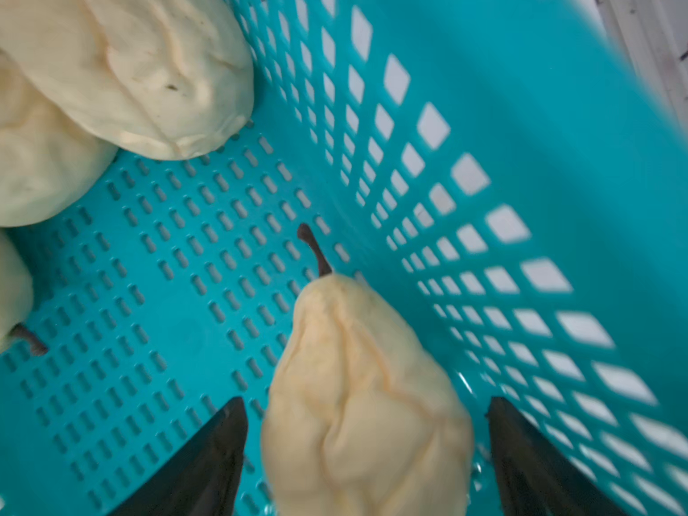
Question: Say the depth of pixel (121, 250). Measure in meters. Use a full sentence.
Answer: Pixel (121, 250) lies at roughly 0.150 metres from the camera.

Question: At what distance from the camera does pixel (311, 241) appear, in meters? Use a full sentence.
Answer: In this image, the depth of pixel (311, 241) is roughly 0.137 metres.

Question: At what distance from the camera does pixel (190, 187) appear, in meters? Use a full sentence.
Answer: In camera coordinates, pixel (190, 187) has a depth of 0.146 metres.

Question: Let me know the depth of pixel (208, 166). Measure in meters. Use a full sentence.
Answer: The distance between the lens and pixel (208, 166) is 0.145 metres.

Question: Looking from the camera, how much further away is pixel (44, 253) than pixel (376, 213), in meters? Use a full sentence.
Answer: Relative to the camera, pixel (44, 253) is deeper than pixel (376, 213) by 0.043 metres.

